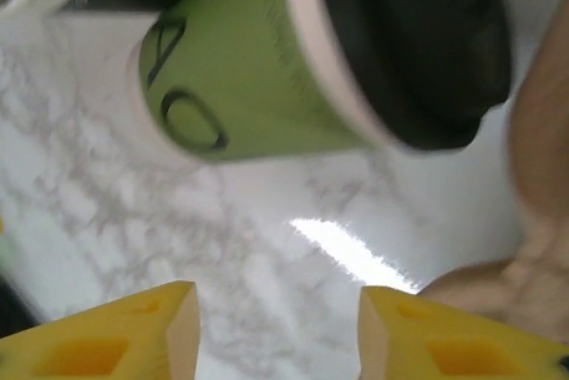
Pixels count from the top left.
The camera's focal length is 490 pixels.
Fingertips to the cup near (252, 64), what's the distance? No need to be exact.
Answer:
about 0.07 metres
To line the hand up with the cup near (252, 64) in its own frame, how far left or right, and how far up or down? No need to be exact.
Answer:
left: 0.01 metres, up: 0.03 metres
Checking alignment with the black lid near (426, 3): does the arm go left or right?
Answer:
right
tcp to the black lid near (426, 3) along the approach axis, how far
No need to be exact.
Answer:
about 0.04 metres
